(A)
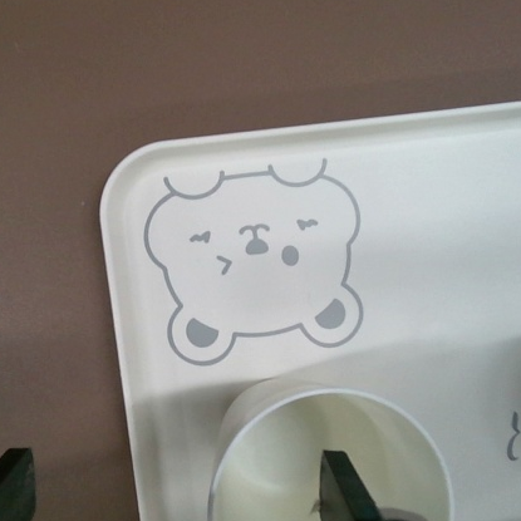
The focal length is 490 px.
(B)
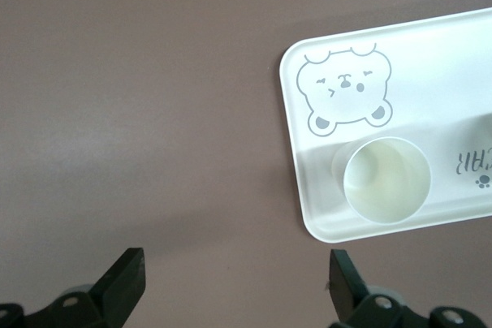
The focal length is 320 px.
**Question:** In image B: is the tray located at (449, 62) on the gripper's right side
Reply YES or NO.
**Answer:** YES

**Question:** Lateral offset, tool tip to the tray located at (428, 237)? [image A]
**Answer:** About 11.8 centimeters to the right, I think.

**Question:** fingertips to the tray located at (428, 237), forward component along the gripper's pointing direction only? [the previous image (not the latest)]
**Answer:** 8.0 centimeters or so.

